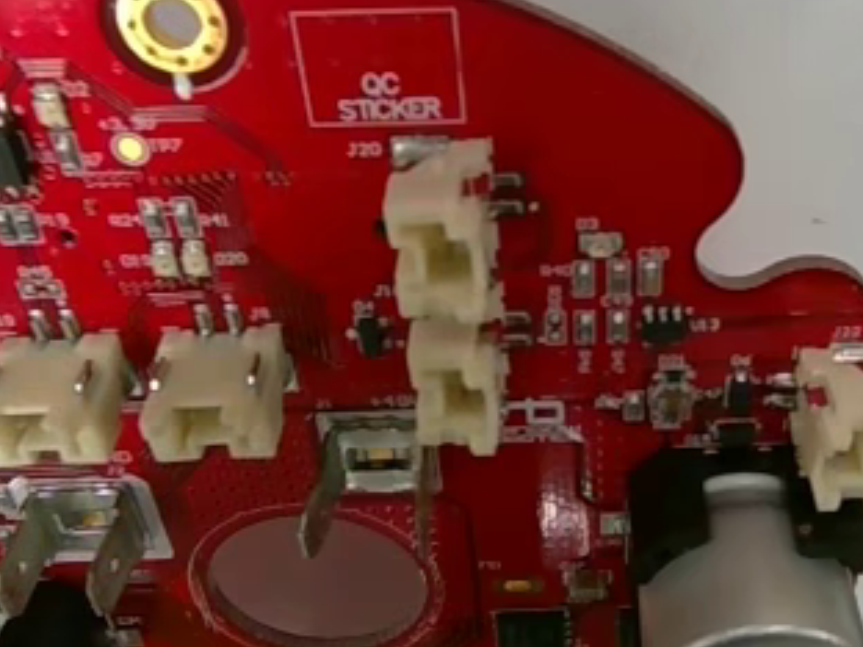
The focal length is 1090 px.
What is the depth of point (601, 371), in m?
0.09
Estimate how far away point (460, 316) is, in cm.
8.0
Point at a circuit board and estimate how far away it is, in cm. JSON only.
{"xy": [253, 175], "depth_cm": 8.1}
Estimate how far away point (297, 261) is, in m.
0.09
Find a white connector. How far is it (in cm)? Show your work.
Position in the image: (842, 432)
Endpoints: (845, 363), (845, 496)
Apparent span = 496 - 363 = 133 px
Actual span ≈ 1.1 cm
Depth = focal length * actual span / apparent span = 1090 * 1.1 / 133 = 9.0 cm
